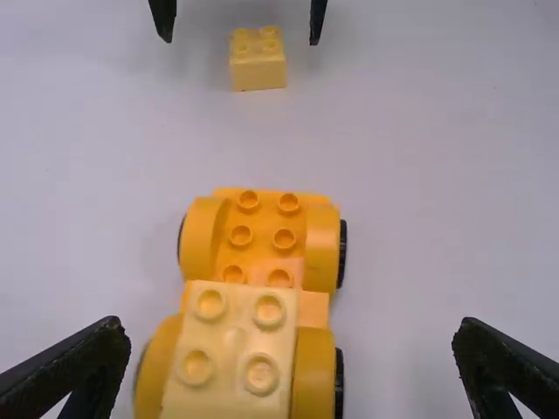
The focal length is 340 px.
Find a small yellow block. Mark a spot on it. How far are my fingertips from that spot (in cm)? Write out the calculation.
Where the fingertips would meet: at (288, 336), depth ≈ 9.5 cm
Small yellow block: at (257, 57), depth ≈ 19.0 cm
Forward = object depth - fingertip depth = 19.0 - 9.5 = 9.5 cm
Right of the fingertips ≈ -1.7 cm
Down from the fingertips ≈ -12.1 cm
Distance = sqrt(forward^2 + right^2 + down^2) = sqrt(9.5^2 + (-1.7)^2 + (-12.1)^2) = 15.5 cm
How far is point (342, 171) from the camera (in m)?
0.170
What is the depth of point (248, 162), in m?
0.174
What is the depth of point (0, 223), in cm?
15.8
